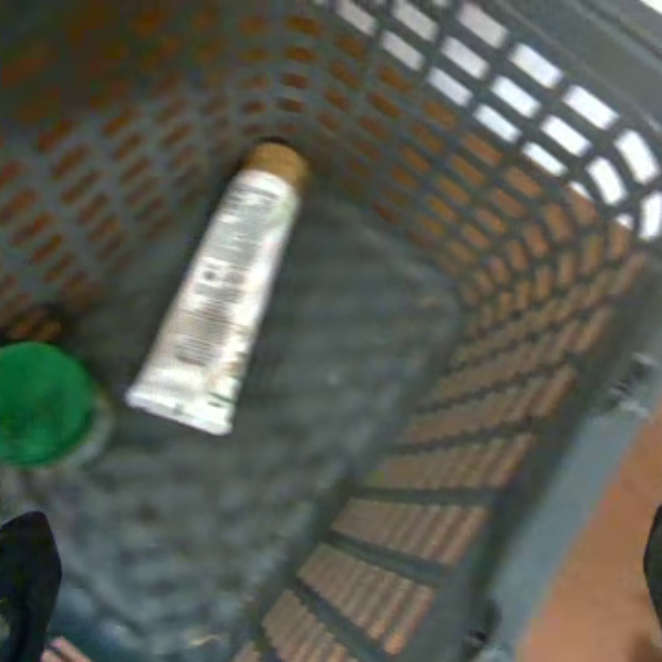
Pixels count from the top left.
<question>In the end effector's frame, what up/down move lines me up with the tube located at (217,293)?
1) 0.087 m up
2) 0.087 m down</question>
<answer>2)</answer>
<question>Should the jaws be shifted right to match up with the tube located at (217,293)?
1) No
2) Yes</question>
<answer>1)</answer>
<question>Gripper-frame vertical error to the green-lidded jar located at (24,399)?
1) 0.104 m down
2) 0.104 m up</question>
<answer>1)</answer>
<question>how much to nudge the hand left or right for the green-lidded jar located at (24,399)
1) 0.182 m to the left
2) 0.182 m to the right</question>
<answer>1)</answer>
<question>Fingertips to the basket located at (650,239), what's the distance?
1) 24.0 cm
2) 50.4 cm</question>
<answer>1)</answer>
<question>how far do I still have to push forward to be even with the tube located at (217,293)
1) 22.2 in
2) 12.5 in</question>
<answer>2)</answer>
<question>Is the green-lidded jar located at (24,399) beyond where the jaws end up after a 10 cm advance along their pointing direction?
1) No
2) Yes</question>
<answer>2)</answer>
